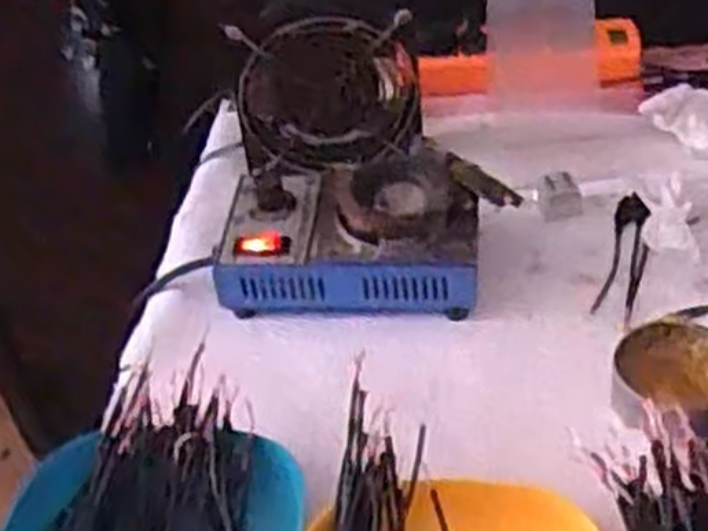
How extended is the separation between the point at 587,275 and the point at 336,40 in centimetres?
22.8

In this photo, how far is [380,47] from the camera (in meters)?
0.729

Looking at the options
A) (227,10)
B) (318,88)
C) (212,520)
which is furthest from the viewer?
(227,10)

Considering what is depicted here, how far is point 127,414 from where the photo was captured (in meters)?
0.552

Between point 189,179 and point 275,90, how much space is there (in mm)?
90

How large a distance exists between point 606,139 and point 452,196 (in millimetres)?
158

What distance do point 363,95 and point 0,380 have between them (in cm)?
64.3

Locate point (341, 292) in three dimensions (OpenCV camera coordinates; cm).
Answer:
(-0.7, 1.5, 62.9)

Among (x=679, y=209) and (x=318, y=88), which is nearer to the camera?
(x=679, y=209)

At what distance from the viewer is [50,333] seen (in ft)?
3.598

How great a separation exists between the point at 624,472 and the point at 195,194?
1.248 ft

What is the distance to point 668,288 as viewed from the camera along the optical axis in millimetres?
638

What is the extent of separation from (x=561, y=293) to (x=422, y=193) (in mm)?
100

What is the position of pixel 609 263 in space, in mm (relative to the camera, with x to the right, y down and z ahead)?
(153, -1, 653)

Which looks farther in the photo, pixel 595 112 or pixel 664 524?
pixel 595 112

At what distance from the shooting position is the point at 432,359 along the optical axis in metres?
0.612

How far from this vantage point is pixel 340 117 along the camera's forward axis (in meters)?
0.745

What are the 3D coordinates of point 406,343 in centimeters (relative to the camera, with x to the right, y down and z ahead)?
(2.9, 4.4, 62.0)

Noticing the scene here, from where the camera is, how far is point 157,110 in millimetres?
865

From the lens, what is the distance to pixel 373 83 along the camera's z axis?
0.737m

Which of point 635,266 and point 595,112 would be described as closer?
point 635,266

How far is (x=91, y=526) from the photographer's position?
51.6 cm

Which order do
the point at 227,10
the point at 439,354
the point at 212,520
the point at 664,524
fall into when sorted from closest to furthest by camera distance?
the point at 664,524 → the point at 212,520 → the point at 439,354 → the point at 227,10
